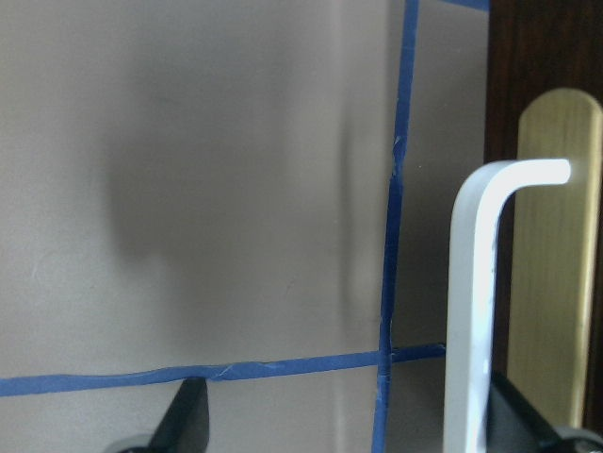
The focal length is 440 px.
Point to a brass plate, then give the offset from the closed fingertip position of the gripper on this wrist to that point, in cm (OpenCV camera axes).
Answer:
(555, 263), offset (7.5, -4.5, -0.8)

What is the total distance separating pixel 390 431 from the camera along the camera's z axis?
31.3 centimetres

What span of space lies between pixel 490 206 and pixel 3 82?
0.230 m

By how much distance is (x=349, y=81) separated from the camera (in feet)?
0.895

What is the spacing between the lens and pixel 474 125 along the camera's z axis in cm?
30.5

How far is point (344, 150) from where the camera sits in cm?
27.7

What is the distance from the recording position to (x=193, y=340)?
0.260 m

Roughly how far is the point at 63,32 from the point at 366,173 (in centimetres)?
18.6

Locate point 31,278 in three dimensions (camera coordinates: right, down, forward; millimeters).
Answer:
(-143, 27, 229)

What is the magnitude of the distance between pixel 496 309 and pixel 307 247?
12.8 centimetres

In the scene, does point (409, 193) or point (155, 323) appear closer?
point (155, 323)

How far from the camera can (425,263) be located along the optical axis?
1.003ft

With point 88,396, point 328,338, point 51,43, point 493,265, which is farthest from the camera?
point 328,338

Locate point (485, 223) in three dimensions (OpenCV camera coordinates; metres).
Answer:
(0.058, -0.002, 0.139)

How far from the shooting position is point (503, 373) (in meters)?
0.171

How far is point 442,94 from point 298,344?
0.192 m

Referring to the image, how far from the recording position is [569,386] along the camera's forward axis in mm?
148

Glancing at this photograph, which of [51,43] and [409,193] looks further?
[409,193]
